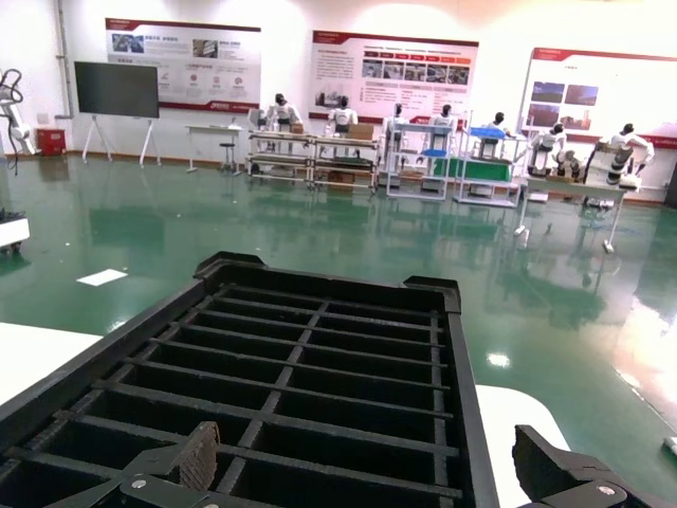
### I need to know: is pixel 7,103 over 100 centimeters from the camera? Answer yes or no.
yes

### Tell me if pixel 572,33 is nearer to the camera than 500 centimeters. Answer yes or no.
no

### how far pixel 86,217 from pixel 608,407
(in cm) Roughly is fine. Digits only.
453

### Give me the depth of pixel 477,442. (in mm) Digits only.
291

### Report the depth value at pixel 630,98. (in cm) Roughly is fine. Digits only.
611

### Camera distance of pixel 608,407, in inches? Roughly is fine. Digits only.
70

